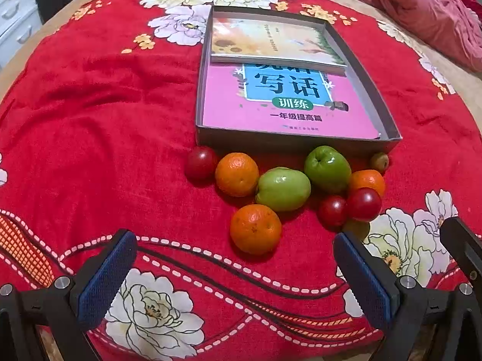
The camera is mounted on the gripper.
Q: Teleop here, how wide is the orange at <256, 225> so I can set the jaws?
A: 4.0 cm.
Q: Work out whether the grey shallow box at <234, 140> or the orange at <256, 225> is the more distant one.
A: The grey shallow box.
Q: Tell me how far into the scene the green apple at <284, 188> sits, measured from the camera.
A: 19.2 cm.
